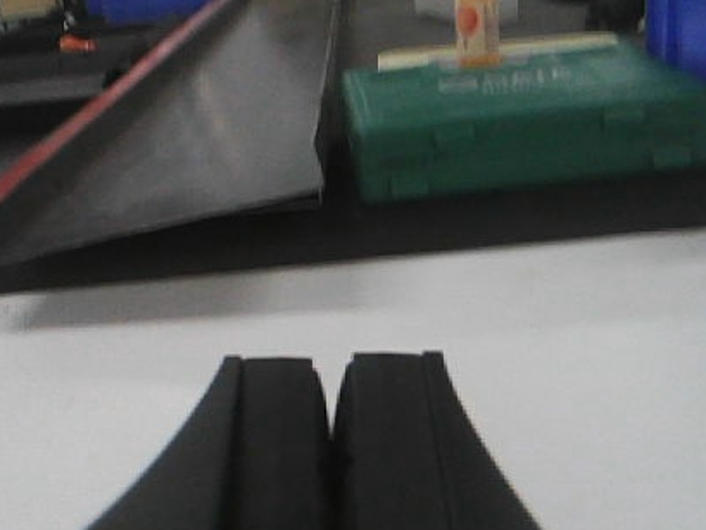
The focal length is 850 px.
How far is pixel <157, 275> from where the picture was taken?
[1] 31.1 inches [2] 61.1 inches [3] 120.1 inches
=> 1
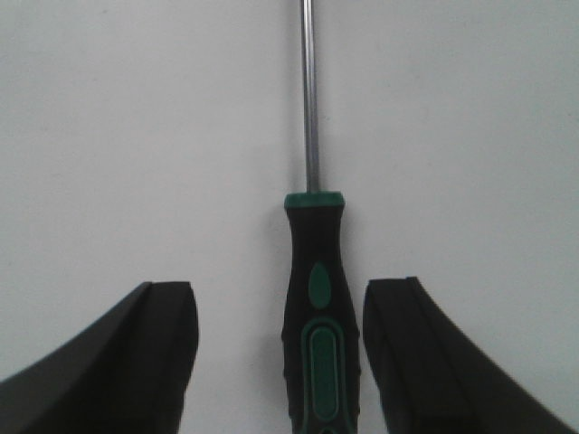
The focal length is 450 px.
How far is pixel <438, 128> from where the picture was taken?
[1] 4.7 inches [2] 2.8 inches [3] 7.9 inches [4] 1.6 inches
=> 3
